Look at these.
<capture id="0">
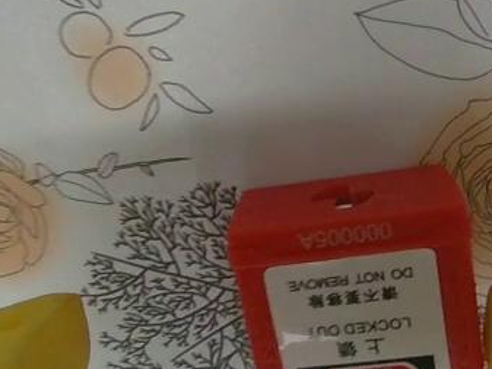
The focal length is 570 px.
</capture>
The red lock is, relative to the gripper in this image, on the right.
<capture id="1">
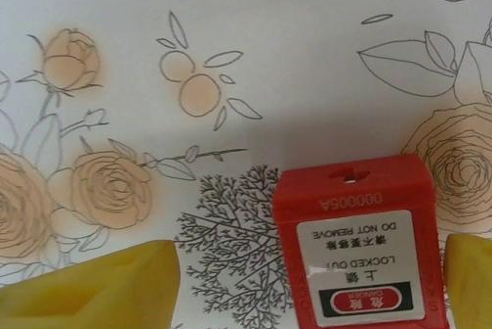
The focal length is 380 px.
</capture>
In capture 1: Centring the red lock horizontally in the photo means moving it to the left.
